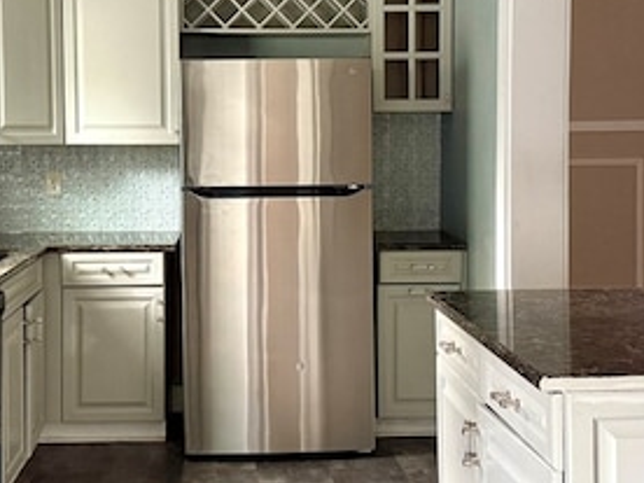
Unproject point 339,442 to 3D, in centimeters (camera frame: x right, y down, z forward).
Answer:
(7, 82, 392)

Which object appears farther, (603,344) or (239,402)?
(239,402)

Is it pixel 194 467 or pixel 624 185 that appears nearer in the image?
pixel 194 467

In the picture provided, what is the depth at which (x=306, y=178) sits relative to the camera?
148 inches

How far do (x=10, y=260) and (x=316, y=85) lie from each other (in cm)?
135

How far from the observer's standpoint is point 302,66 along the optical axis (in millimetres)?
3713

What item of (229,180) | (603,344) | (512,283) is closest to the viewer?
(603,344)

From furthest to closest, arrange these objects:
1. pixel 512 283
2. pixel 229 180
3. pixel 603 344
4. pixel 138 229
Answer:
pixel 138 229 → pixel 229 180 → pixel 512 283 → pixel 603 344

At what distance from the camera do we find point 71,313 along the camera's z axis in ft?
12.9

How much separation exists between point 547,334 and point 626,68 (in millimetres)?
2940

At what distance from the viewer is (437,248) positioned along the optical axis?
3.97 metres

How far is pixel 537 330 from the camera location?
2.20 meters

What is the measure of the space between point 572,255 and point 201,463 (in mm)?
2134

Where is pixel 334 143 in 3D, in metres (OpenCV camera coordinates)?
(0.05, -0.39, 3.77)

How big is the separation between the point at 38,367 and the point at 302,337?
1074mm

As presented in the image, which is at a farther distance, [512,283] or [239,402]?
[239,402]

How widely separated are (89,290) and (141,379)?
44 centimetres

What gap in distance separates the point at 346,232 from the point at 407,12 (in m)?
1.10

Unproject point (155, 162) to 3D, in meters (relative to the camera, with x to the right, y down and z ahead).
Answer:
(-0.79, -0.38, 4.41)

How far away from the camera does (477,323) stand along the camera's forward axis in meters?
2.30

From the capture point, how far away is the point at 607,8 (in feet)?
15.3

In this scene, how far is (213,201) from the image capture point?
148 inches

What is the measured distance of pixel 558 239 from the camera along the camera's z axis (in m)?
3.17
